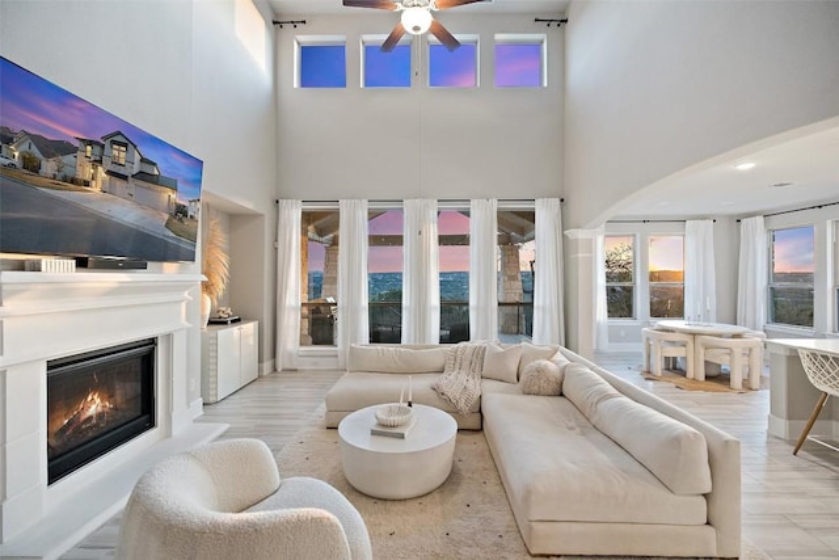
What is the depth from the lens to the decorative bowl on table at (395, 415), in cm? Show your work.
Edges: (375, 415), (411, 415)
Real size across the line of sight ≈ 25.1 cm
Apparent size = 411 - 375 = 36 px
Focal length ≈ 370 px
Distance from the camera = focal length * real size / apparent size = 370 * 25.1 / 36 = 258.0 cm
